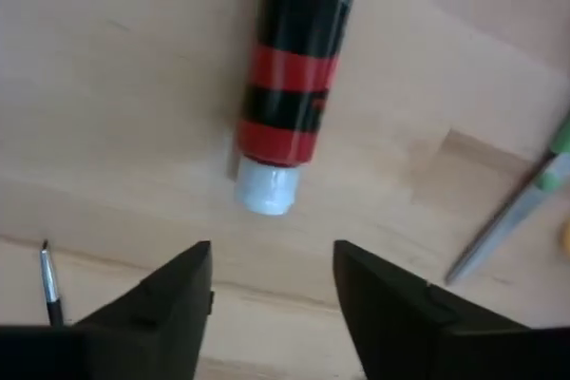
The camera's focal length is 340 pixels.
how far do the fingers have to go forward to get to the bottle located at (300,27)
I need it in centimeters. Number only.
3.7
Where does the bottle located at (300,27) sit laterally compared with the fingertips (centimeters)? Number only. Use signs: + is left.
-1.0
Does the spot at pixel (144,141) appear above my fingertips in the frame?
yes
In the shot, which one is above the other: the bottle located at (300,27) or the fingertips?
the bottle located at (300,27)
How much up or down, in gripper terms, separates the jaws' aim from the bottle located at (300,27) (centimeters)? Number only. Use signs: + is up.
+6.9
